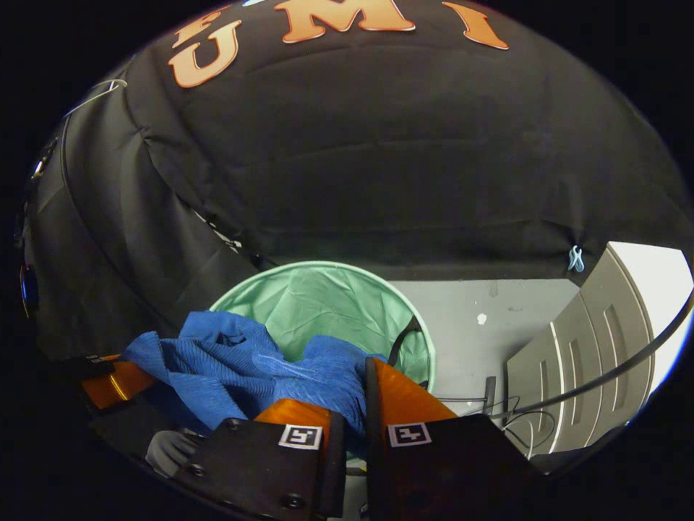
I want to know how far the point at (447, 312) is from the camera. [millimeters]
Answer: Approximately 1067 millimeters.
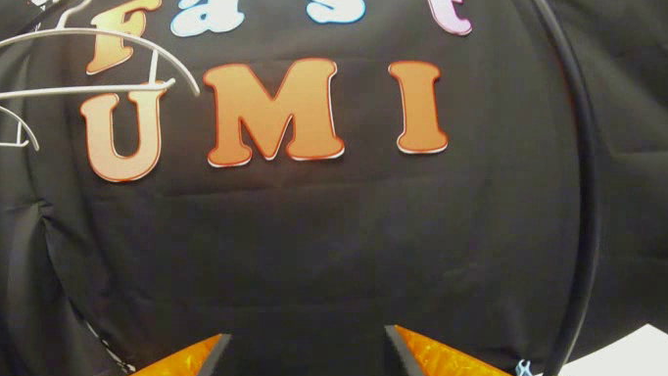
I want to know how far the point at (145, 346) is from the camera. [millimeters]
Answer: Approximately 840 millimeters.
